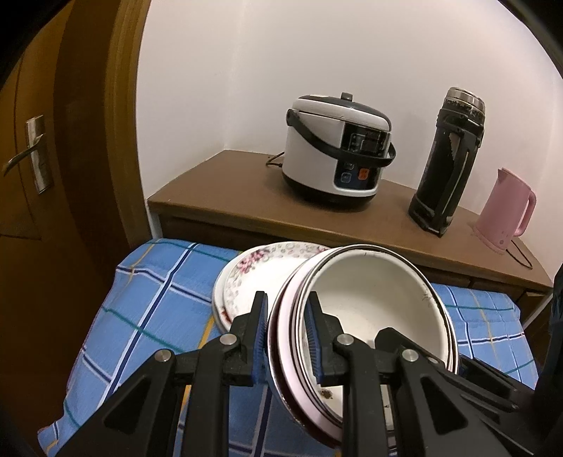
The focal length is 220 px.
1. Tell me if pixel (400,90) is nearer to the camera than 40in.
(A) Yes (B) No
A
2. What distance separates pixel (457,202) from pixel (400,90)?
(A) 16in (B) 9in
A
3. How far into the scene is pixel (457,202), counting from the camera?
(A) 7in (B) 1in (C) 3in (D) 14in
D
